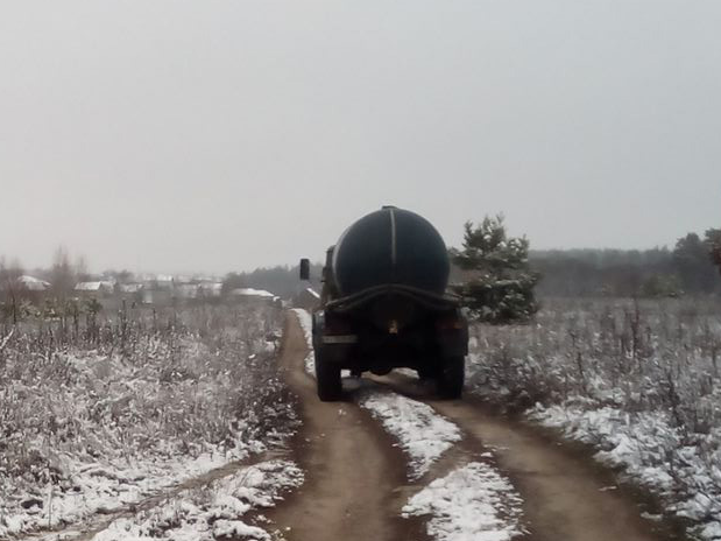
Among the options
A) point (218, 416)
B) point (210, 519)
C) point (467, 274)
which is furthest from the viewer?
point (467, 274)

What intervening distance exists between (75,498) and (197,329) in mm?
18805

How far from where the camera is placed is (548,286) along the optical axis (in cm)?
7898

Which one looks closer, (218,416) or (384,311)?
(218,416)

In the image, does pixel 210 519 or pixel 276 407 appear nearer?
pixel 210 519

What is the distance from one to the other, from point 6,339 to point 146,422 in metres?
3.59

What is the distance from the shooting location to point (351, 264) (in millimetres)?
14476

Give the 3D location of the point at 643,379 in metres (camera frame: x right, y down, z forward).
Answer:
(3.90, 1.50, 9.79)

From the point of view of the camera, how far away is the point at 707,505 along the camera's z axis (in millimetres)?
5976

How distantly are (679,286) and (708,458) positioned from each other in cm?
4610

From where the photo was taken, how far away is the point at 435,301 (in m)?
13.9

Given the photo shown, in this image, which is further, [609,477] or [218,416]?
[218,416]

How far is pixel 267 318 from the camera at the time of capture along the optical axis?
46.1 meters

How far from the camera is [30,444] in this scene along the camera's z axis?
7.97 m

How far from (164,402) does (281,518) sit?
4299 millimetres

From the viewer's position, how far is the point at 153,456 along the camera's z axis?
8.66 metres

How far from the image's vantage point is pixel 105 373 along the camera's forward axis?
1220cm

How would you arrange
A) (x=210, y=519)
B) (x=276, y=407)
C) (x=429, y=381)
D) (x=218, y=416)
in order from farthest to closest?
(x=429, y=381), (x=276, y=407), (x=218, y=416), (x=210, y=519)

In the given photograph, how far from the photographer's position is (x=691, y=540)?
571 centimetres

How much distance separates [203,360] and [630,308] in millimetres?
18930

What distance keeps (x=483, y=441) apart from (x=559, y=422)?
1.23 metres

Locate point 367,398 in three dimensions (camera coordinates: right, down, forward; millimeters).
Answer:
(140, 2569, 14229)

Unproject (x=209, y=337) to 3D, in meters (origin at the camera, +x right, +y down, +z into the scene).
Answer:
(-4.80, 2.12, 22.35)
